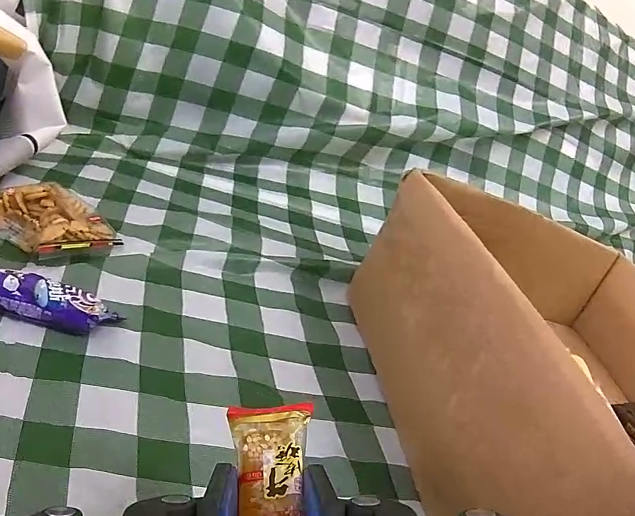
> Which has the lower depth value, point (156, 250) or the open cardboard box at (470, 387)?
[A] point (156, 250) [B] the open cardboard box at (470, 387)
[B] the open cardboard box at (470, 387)
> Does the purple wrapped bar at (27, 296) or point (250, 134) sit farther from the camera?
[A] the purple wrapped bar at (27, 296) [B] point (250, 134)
[B] point (250, 134)
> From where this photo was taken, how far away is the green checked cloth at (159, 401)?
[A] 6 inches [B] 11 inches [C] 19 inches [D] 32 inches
[B] 11 inches
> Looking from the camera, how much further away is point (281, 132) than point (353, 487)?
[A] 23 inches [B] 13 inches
[B] 13 inches
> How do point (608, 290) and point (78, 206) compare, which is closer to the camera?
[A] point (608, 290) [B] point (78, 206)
[B] point (78, 206)
